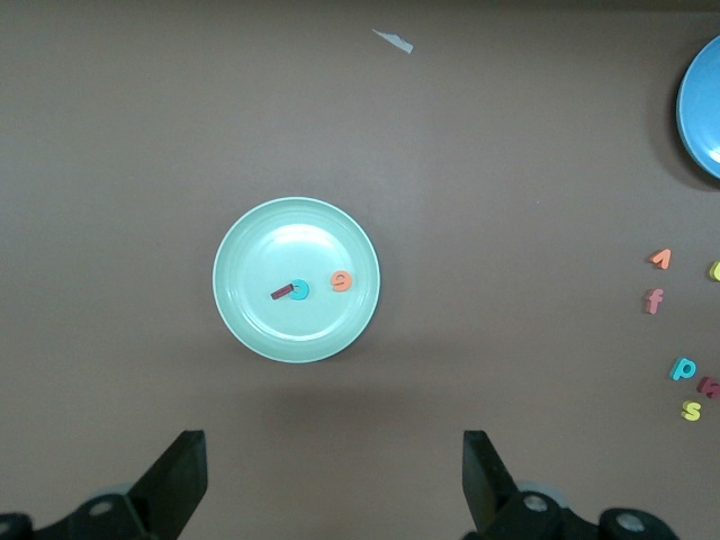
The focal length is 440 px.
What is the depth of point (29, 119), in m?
0.518
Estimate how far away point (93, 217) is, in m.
0.527
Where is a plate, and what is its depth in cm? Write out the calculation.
Location: (294, 248)
Edge pixels: (237, 221), (354, 338)
Span in pixels = sqrt((354 - 237)**2 + (338 - 221)**2) = 165 px
Physical span ~ 19.7 cm
Distance = focal length * physical span / span in pixels = 440 * 19.7 / 165 = 52.5 cm
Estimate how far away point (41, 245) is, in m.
0.526
